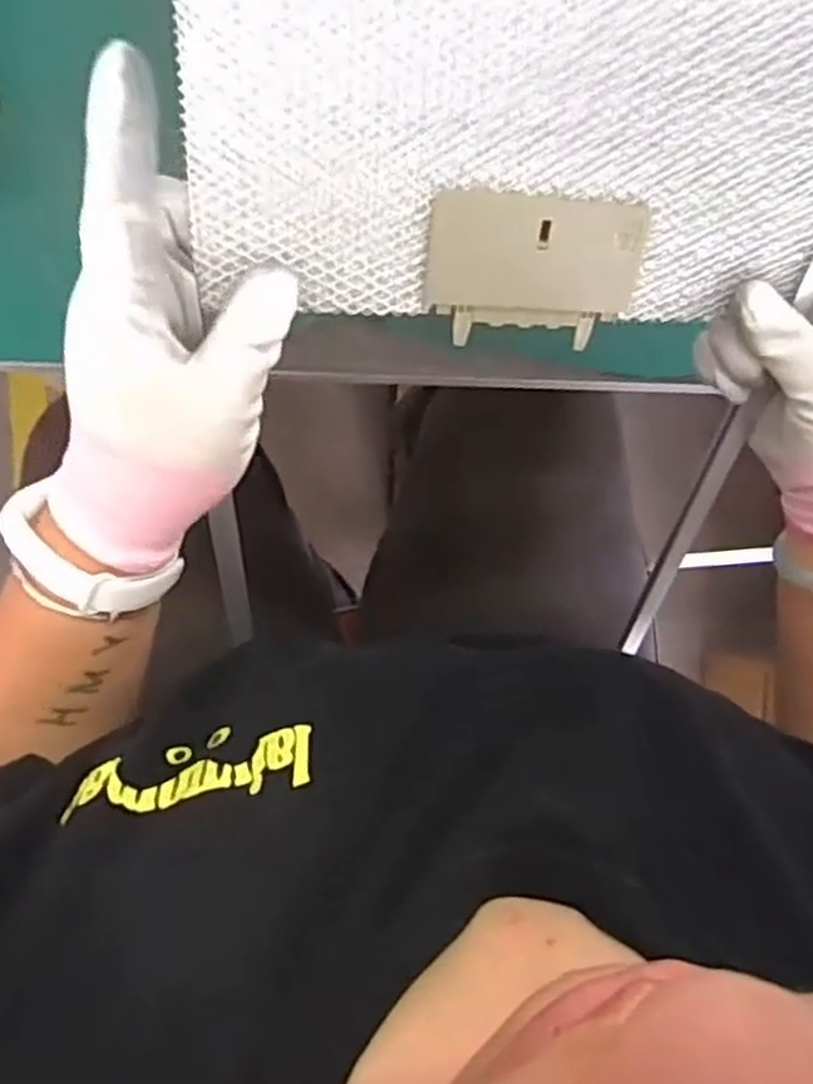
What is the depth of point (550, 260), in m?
0.327
